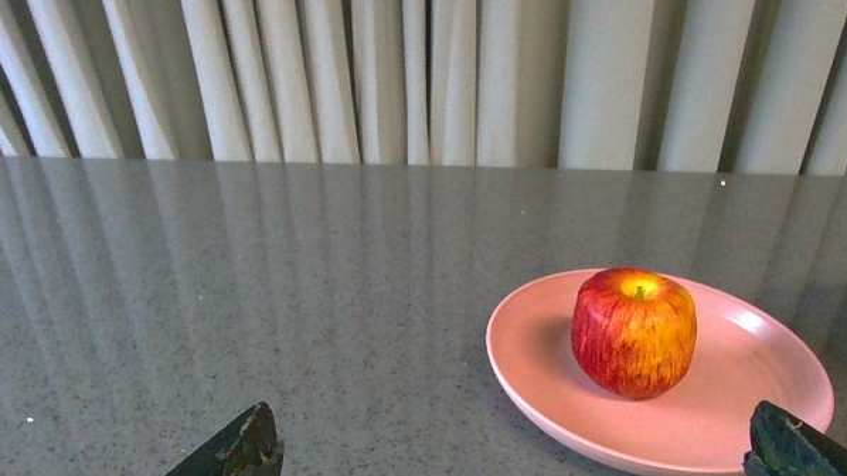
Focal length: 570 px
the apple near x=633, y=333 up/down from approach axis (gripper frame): Down by 10 cm.
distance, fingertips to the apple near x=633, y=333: 21 cm.
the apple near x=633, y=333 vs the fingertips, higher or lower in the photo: Higher.
